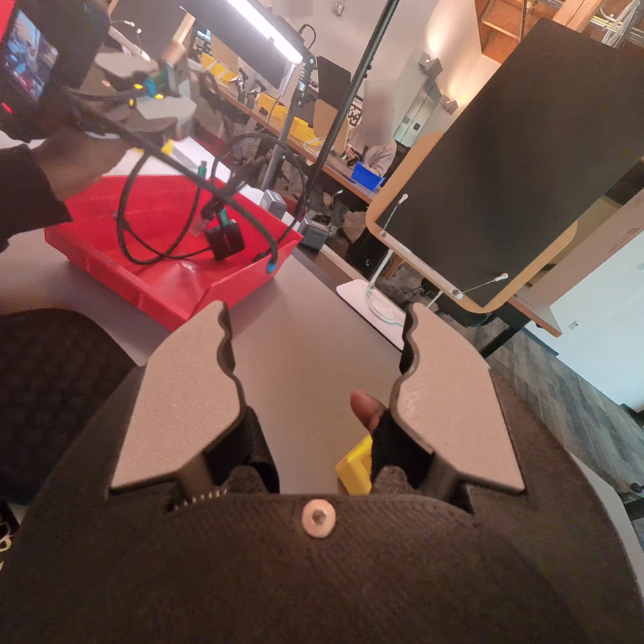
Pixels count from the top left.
From this vantage point, how far off is the surface at (284, 186)? No need to be exact. Spell it out. -> Three hundred centimetres.
The surface at (151, 158) is how far from the camera? No need to be exact. Spell it out. -> Sixty-nine centimetres.
Would you say the surface at (641, 75) sits under 100 centimetres away from the camera? -> Yep.
need distance the surface at (641, 75) to the surface at (40, 177)
No need to be exact. Spell it out. -> Eighty-four centimetres.
Roughly how far is the surface at (284, 186) from the surface at (374, 45) in the actual scene? No need to be exact. Spell it out. -> One hundred seventy-eight centimetres.
distance the surface at (493, 252) and the surface at (452, 263)
No need to be exact. Spell it out. -> Seven centimetres.
